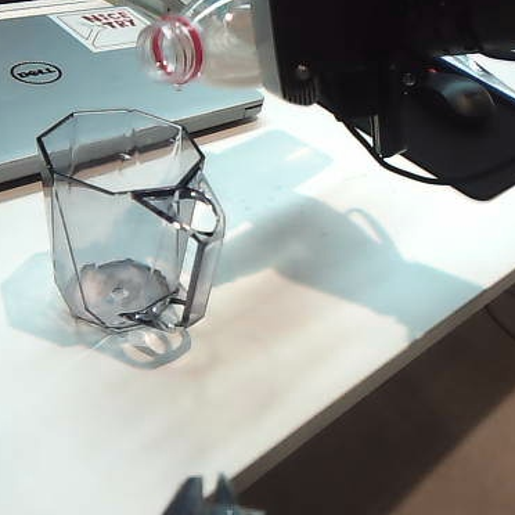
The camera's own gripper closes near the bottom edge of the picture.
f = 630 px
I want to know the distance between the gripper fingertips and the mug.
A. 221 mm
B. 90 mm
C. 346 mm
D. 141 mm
A

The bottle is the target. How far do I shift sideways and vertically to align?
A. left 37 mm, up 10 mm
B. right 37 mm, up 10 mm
A

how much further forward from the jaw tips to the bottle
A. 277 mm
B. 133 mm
A

